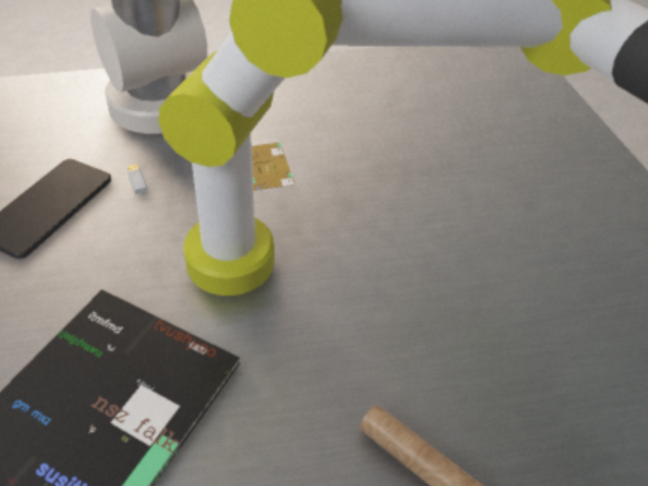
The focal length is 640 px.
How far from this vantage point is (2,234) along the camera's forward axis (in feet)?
2.23

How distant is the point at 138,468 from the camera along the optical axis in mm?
513

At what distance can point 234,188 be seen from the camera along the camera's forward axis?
0.57 m

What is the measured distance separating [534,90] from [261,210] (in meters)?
0.46

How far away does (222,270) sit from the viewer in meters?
0.63

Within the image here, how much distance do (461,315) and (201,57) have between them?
454 mm

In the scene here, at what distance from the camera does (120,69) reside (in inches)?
29.45

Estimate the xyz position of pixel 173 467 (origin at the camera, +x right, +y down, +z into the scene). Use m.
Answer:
(-0.123, 0.181, 0.525)

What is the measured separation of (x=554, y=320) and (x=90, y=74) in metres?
0.71

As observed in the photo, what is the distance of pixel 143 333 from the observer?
600 millimetres

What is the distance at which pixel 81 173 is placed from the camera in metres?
0.76

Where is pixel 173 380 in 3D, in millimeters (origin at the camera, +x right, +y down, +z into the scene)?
(-134, 121, 569)

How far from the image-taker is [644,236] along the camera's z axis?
29.04 inches

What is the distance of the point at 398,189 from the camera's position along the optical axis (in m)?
0.77

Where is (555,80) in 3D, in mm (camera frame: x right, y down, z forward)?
(342, -242, 959)
